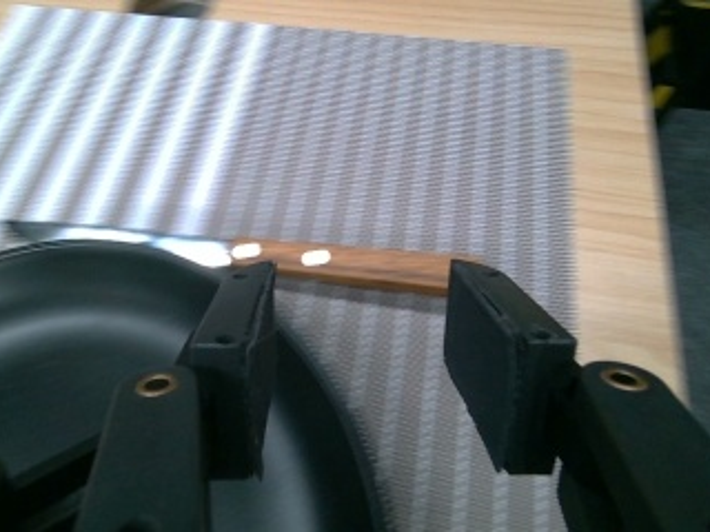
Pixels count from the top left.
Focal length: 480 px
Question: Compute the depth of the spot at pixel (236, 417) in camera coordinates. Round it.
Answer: 0.07 m from the camera.

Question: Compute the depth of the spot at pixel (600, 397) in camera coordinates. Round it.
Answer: 0.07 m from the camera.

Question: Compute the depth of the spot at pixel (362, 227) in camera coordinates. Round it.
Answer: 0.20 m from the camera.

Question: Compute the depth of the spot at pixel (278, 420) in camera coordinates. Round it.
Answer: 0.16 m from the camera.

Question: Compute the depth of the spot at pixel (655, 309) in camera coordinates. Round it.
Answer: 0.19 m from the camera.

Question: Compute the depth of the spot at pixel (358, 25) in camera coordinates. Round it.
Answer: 0.26 m from the camera.

